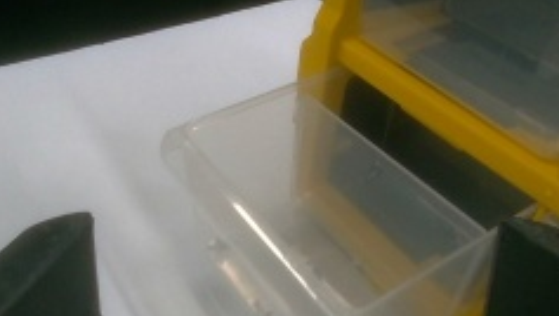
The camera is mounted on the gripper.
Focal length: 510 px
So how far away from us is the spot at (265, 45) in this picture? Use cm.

~50.5 centimetres

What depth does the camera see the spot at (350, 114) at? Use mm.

~290 millimetres

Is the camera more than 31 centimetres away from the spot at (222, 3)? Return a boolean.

true

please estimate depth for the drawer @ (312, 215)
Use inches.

~12.0 inches

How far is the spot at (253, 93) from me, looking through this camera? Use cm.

~44.2 centimetres

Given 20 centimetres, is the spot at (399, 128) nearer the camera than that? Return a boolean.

false

